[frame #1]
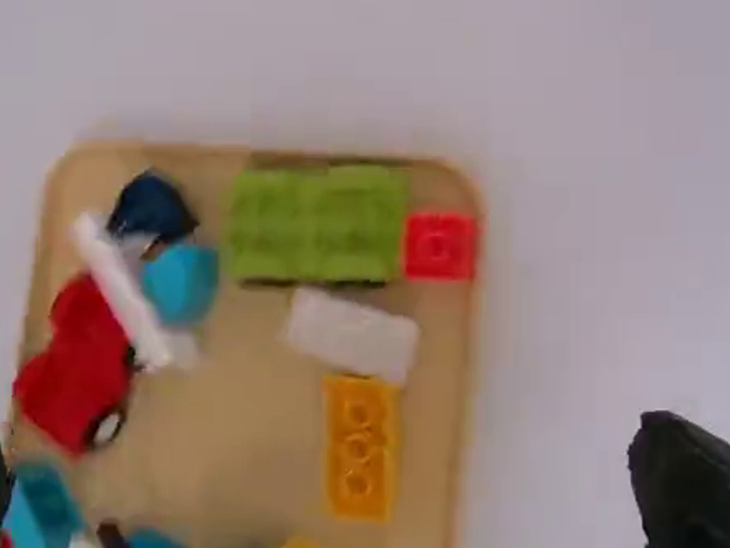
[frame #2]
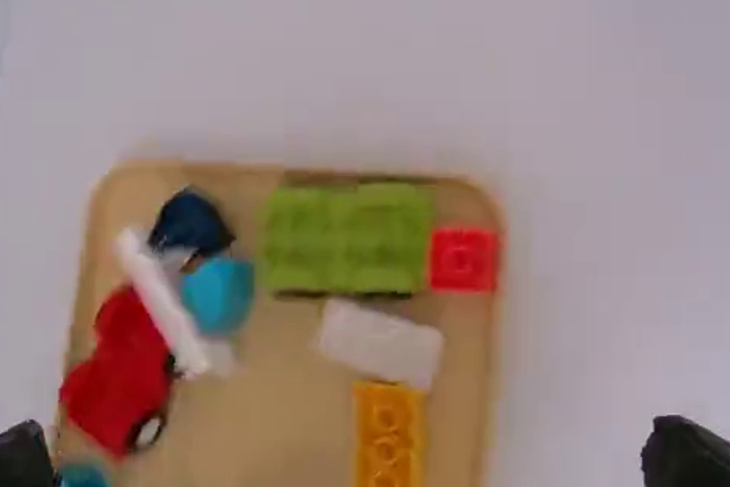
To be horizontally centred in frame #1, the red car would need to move right.
